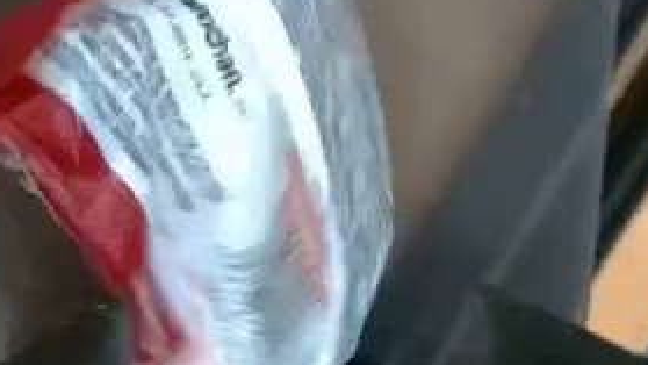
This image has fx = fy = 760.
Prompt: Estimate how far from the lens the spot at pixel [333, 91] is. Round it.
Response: 16 cm.

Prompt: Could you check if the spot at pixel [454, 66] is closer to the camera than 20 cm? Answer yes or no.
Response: No.

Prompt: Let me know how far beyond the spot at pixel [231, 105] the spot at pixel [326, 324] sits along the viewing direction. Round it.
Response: 3 cm.

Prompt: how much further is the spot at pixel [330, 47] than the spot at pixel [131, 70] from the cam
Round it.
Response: 3 cm.

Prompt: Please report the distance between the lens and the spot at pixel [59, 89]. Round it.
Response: 12 cm.

